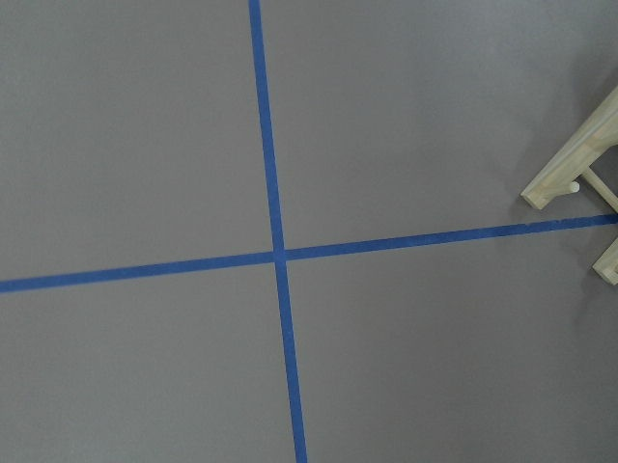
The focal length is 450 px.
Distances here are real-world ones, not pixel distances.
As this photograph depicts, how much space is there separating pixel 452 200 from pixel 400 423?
212 millimetres

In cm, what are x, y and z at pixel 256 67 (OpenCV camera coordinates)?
(-4.7, -14.8, 39.9)

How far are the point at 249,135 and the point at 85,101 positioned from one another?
0.14m

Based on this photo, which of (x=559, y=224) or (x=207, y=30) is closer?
(x=207, y=30)

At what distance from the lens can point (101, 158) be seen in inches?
15.16

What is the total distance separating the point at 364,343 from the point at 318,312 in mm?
52

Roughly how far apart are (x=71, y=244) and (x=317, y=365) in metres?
0.24

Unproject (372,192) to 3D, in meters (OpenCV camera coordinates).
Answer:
(0.058, -0.038, 0.410)

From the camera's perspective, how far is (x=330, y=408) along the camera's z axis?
15.88 inches

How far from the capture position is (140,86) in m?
0.39

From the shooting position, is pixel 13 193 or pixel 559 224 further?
pixel 559 224

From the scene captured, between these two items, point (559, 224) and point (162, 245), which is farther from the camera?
point (559, 224)

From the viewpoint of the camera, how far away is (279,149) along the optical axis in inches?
15.79

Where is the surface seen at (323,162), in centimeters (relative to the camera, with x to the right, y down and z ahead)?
(1.3, -6.4, 40.5)

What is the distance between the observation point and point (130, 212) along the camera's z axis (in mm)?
387

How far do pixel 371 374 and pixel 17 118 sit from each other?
14.95 inches

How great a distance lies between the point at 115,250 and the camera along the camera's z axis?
38.5cm

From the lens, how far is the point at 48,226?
1.247ft

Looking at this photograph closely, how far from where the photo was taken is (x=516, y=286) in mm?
423

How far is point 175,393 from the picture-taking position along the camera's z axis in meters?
0.39

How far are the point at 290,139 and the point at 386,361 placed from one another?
220 mm
